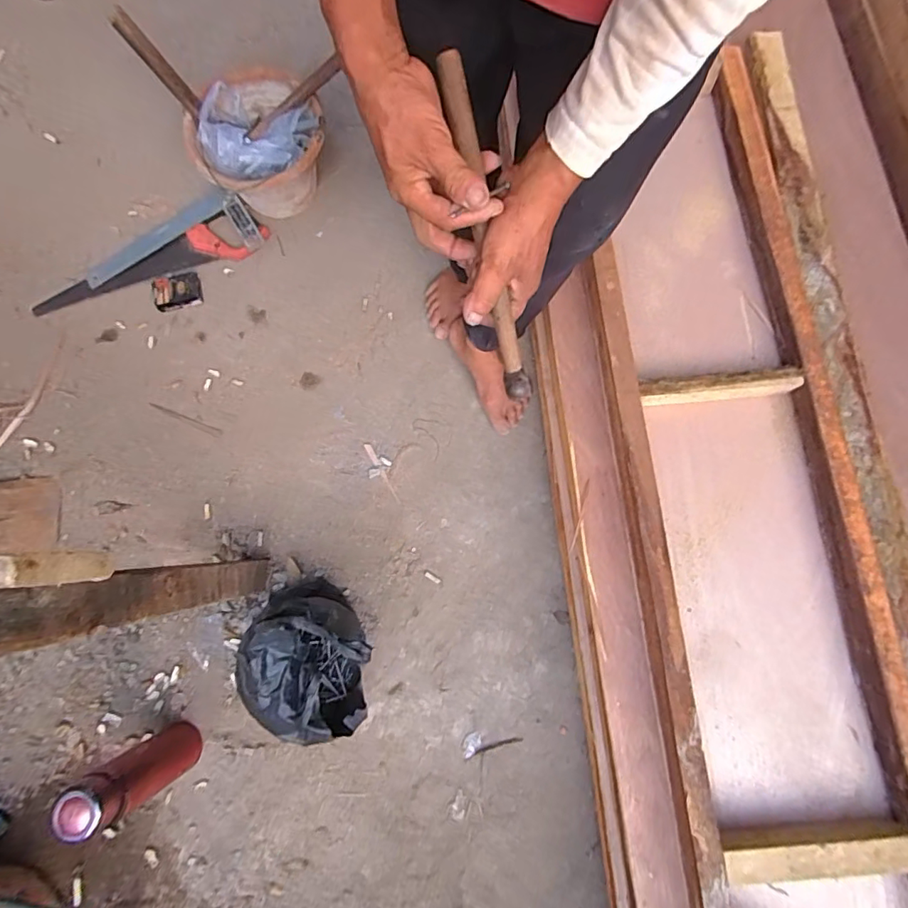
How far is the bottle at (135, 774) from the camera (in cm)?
74.9
